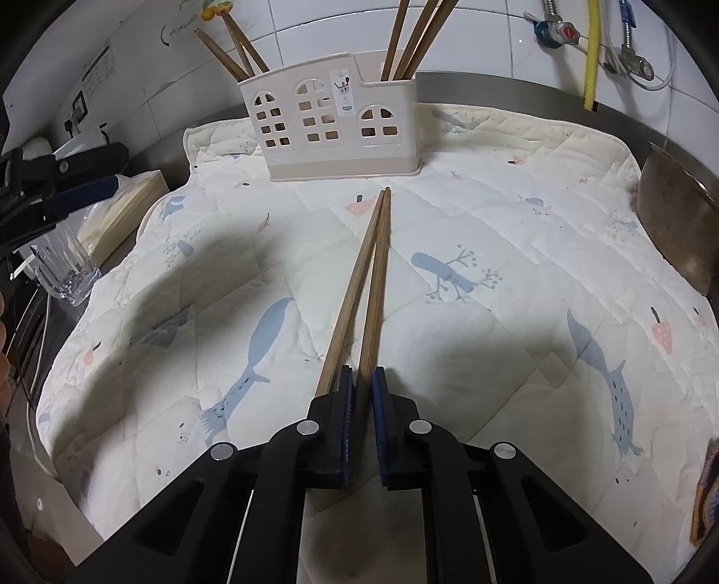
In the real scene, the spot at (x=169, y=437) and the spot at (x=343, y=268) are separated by 0.156 m, point to point.
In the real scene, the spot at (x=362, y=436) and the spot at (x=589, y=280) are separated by 0.181 m, point to point.
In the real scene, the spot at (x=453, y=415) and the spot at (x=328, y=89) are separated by 0.287 m, point to point.
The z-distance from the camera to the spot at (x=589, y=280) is 0.144 m.
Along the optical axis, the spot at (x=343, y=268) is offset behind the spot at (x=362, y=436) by 0.076 m.
